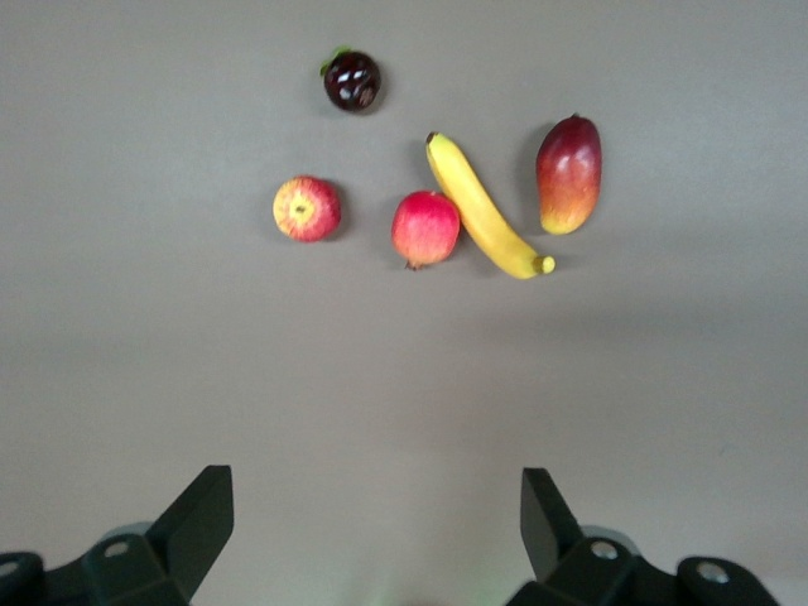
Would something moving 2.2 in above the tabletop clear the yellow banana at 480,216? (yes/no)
No.

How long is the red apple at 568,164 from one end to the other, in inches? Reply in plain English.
Looks like 4.6 in.

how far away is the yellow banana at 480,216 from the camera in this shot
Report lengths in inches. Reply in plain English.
21.0 in, roughly.

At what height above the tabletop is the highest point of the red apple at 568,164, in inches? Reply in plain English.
Its top is 2.2 in up.

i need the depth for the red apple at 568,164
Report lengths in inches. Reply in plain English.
Around 19.6 in.

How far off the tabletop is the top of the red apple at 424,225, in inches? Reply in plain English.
Its top is 2.8 in up.

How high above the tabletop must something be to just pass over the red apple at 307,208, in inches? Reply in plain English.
Its top is 2.5 in up.

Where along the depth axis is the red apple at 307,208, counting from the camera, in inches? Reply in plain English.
I'd estimate 20.5 in.

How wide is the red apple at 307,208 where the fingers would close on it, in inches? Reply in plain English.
2.8 in

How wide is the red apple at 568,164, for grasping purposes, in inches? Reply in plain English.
Close to 2.5 in.

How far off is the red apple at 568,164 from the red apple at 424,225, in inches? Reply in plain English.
6.3 in or so.

